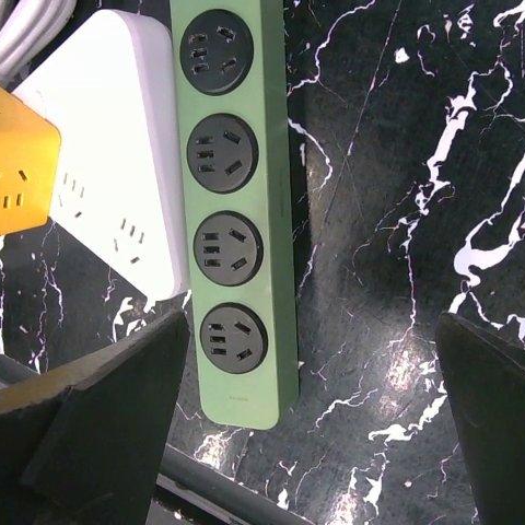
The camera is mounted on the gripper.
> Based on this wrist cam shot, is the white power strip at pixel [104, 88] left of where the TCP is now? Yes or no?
Yes.
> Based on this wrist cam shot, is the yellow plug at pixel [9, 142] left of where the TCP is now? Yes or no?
Yes.
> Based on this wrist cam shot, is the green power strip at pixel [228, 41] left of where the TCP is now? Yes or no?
Yes.
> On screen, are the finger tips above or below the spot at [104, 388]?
Above.
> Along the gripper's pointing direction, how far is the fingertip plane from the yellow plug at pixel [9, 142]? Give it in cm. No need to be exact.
9 cm.
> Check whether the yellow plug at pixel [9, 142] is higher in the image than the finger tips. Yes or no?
Yes.
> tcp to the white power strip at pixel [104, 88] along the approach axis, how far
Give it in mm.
107 mm.
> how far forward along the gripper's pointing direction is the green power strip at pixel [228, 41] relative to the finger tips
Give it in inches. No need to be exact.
5 in.
